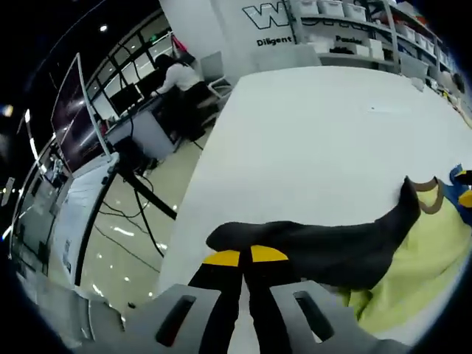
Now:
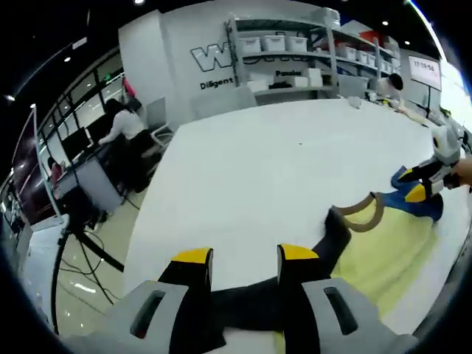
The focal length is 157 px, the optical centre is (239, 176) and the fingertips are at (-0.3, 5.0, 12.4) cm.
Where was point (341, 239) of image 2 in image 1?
[411, 214]
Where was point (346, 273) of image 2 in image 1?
[411, 249]
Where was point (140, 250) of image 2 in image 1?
[196, 198]
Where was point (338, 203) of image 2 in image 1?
[409, 176]
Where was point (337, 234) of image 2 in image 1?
[408, 207]
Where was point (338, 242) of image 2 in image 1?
[408, 216]
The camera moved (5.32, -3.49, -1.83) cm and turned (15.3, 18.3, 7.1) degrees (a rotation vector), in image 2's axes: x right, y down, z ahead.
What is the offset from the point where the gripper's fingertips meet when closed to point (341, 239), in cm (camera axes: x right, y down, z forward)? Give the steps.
In image 1: (411, 214)
Lens distortion: too large to triangulate
Depth by eye ≈ 17.4 cm
Right of the camera ≈ 14.5 cm
Down from the camera ≈ 8.9 cm
Offset = (right, down, depth) - fingertips = (14.5, 8.9, 17.4) - (-0.3, 5.0, 12.4) = (14.8, 3.9, 5.0) cm
Would the fingertips close on that exact spot? no
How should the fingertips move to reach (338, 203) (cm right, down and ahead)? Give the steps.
In image 1: (409, 176)
Lens distortion: too large to triangulate
Depth by eye ≈ 25.5 cm
Right of the camera ≈ 19.0 cm
Down from the camera ≈ 5.1 cm
Offset = (right, down, depth) - fingertips = (19.0, 5.1, 25.5) - (-0.3, 5.0, 12.4) = (19.3, 0.1, 13.1) cm
Would the fingertips close on that exact spot? no
